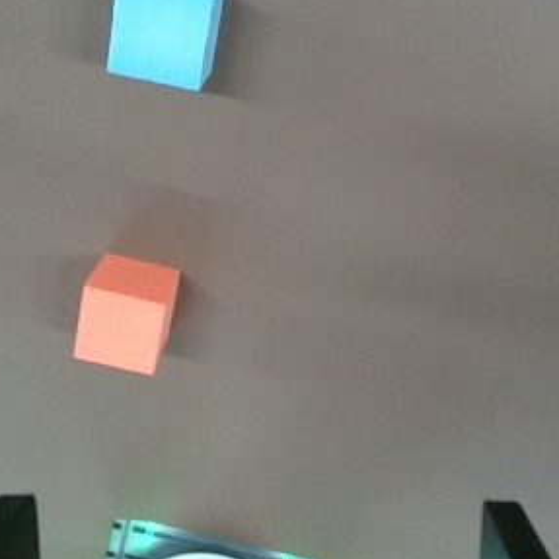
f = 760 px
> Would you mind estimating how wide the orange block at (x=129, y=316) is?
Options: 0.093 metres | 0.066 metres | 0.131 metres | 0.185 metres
0.066 metres
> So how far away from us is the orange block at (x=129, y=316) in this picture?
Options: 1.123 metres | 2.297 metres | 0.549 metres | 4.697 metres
0.549 metres
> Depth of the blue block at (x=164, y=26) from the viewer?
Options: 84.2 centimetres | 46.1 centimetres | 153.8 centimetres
46.1 centimetres
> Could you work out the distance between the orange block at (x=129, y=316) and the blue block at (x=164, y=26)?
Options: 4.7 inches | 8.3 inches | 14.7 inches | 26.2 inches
8.3 inches
